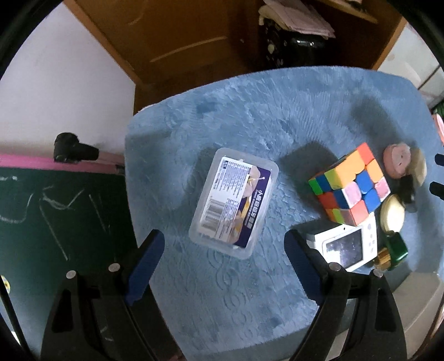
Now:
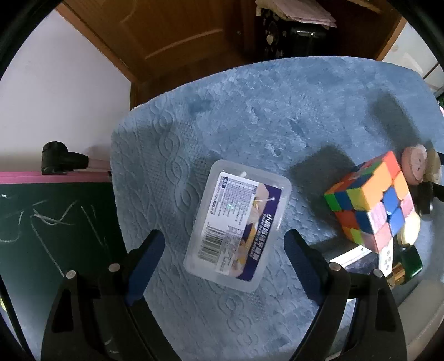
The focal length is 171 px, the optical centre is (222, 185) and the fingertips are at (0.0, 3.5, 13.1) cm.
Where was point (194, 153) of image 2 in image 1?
[201, 144]
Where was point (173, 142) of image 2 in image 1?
[182, 135]
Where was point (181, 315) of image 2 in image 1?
[180, 291]
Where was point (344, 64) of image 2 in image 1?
[332, 73]
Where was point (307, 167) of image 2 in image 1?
[294, 159]
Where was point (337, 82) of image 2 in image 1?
[324, 88]
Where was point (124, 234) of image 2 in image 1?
[133, 215]
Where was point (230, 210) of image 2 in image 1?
[229, 186]
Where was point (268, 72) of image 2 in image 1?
[264, 81]
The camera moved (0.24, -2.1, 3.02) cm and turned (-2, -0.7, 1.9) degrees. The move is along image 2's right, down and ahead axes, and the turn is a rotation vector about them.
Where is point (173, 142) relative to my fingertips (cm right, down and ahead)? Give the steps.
Match in image 1: (182, 135)
Lens distortion: small
Without the rotation = (182, 135) rotated by (2, 0.7, -1.9) degrees = (182, 130)
Parallax in y = 130 − 142 = -12 px
Pixels from centre = 130 − 185 = -55 px
Depth = (focal length × move down − pixels from centre × move ahead) ÷ parallax = (171 × (-2.1) − (-55) × 3.02) ÷ (-12) = (-359.1 − (-166.1)) ÷ (-12) = -193 ÷ (-12) = 16.1 cm
Right of the camera ≈ -4.9 cm
Down from the camera ≈ -4.3 cm
Offset = (right, down, depth) − fingertips = (-4.9, -4.3, 16.1) − (0.0, 3.5, 13.1) = (-4.9, -7.8, 3.0) cm
Between the fingers? no
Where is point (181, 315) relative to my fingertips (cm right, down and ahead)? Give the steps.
Match in image 1: (180, 291)
Lens distortion: too large to triangulate
Depth by eye ≈ 14.2 cm
Right of the camera ≈ -4.5 cm
Down from the camera ≈ 14.0 cm
Offset = (right, down, depth) − fingertips = (-4.5, 14.0, 14.2) − (0.0, 3.5, 13.1) = (-4.5, 10.5, 1.1) cm
Between the fingers? no
